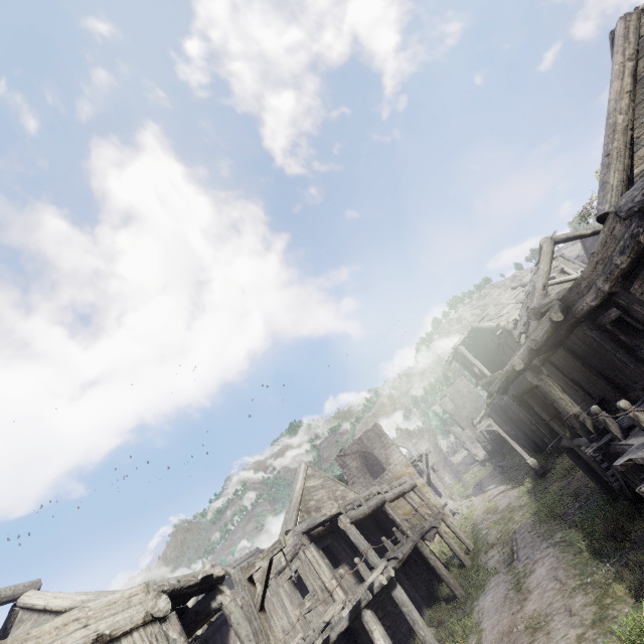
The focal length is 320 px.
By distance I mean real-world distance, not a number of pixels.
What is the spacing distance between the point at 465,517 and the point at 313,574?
2244 cm

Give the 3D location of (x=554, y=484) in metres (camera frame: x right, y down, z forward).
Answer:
(12.78, 8.92, 17.67)

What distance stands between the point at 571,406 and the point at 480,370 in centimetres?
2101

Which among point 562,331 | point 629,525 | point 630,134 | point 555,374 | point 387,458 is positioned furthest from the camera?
point 387,458

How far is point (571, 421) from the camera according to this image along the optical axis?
876 centimetres

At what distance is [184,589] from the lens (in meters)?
8.41

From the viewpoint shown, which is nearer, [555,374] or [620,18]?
[620,18]

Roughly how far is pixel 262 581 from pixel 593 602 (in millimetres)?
7156

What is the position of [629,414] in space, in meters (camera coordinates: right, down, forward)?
(5.59, 1.67, 5.85)

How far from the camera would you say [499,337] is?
950 inches

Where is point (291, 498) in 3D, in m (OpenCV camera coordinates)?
(-1.71, 9.86, 17.98)

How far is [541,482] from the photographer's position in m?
21.2

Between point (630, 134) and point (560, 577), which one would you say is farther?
point (560, 577)

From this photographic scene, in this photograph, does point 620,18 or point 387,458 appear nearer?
point 620,18

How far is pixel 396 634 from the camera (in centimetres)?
1268

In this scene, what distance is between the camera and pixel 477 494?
3284 cm

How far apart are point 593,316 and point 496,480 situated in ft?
98.0

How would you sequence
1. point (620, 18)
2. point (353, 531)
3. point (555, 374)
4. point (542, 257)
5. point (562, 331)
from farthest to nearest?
1. point (542, 257)
2. point (555, 374)
3. point (353, 531)
4. point (562, 331)
5. point (620, 18)

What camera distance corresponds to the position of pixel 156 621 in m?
7.40

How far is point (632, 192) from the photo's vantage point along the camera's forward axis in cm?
543

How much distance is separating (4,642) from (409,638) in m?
13.6

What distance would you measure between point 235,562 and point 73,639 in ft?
104

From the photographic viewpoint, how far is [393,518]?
16156 mm
